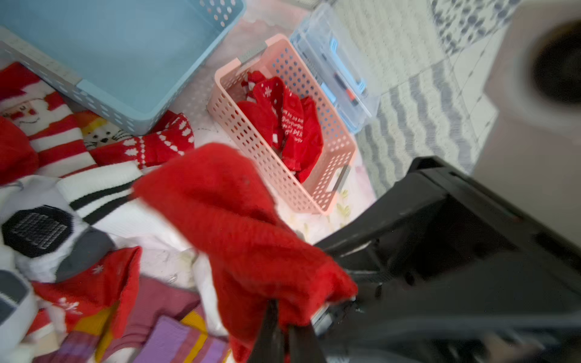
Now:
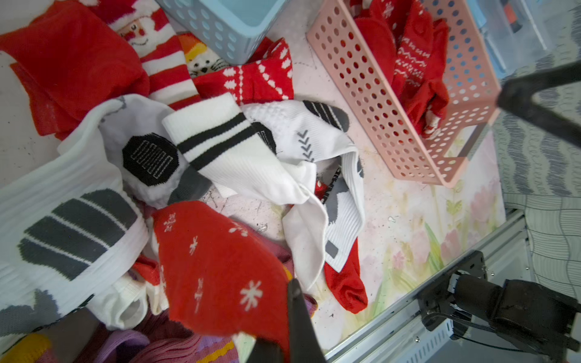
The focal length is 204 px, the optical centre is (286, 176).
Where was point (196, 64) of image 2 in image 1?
[95, 136]
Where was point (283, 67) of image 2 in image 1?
[184, 135]
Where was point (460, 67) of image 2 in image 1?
[328, 127]
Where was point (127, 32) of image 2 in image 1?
[14, 112]
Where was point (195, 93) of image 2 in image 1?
[92, 163]
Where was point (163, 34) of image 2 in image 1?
[57, 113]
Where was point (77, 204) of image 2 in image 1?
out of view
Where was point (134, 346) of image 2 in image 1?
out of view
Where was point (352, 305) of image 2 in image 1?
hidden
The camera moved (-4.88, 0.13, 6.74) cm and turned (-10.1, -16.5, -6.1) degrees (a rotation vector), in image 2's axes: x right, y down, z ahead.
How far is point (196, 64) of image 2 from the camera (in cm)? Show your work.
Match in image 1: (95, 136)
Lens distortion: small, but non-square pixels can throw off triangulation
Depth by eye: about 23.8 cm
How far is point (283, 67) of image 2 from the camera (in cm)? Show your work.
Match in image 1: (184, 135)
Lens distortion: small, but non-square pixels can throw off triangulation
Depth by eye: about 25.3 cm
